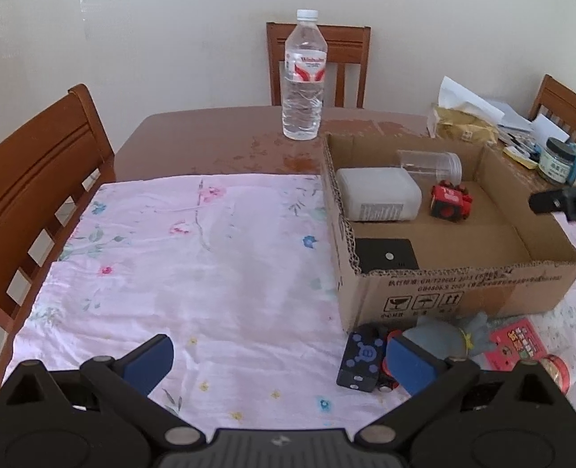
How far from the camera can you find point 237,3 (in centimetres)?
100.9

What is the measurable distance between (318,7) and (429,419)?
1.33m

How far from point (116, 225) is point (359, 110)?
21.18 inches

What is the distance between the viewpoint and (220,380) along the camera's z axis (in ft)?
0.76

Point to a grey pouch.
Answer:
(446, 338)

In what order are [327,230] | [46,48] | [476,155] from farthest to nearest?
1. [46,48]
2. [476,155]
3. [327,230]

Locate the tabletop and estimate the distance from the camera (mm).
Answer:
(203,142), 539 mm

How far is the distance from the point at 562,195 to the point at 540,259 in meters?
0.17

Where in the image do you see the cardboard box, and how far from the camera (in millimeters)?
(454, 291), 234 millimeters

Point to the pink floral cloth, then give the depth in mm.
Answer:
[195, 262], 322 mm

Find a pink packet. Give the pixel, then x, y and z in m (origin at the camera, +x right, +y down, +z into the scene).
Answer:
(516,345), at (0.213, 0.099, 0.242)

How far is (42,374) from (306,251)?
288 millimetres

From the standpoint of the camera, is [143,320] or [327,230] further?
[327,230]

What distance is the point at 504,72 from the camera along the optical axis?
1168 mm

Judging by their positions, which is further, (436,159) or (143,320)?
(436,159)

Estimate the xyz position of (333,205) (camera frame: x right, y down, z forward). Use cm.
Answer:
(4.3, -2.7, 31.1)

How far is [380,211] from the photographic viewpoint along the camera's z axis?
1.124ft

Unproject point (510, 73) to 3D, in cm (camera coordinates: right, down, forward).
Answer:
(104.2, -77.6, 116.6)

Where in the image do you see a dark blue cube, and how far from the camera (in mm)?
[362, 362], 220 mm

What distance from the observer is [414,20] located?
3.466ft

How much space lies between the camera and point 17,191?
354 mm

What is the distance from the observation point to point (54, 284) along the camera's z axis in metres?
0.29

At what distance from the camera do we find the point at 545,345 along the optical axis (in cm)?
24.7
